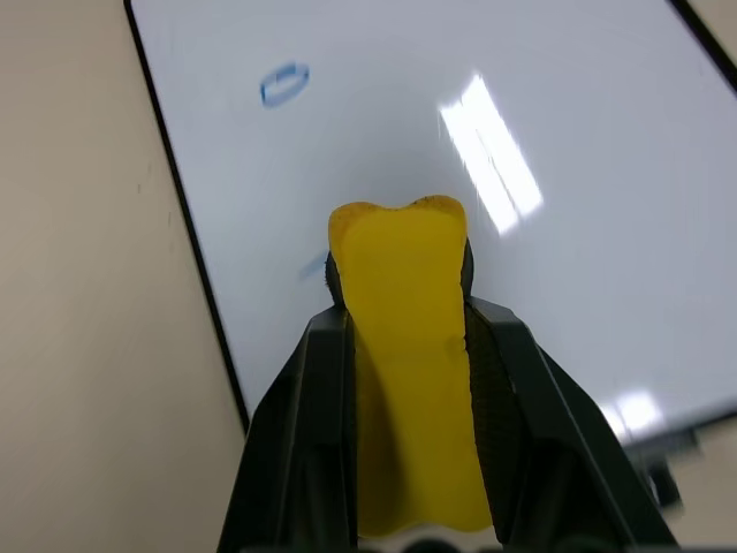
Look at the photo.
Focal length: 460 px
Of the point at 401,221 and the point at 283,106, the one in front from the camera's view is the point at 401,221.
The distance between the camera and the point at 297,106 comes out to 7.5 inches.
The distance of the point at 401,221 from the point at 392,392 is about 1.4 inches.
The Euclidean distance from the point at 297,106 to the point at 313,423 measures 6.3 inches.
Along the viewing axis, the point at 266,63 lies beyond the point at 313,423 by 5.3 inches.
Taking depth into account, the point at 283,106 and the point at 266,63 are 0.9 inches apart.
